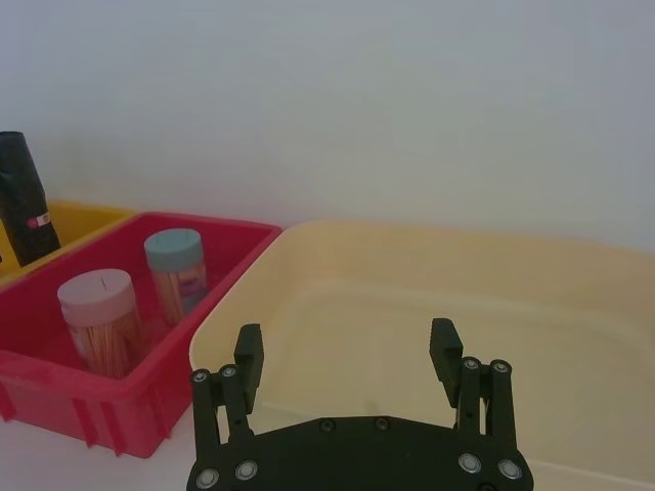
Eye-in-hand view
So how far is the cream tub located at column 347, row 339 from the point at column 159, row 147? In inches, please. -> 11.7 in
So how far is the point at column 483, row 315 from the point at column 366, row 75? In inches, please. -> 9.5 in
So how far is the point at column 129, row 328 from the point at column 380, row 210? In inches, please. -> 9.8 in
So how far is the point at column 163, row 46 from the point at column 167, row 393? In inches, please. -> 13.0 in
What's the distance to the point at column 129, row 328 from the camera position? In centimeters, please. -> 30.6 cm
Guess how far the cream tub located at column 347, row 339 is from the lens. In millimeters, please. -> 355 mm
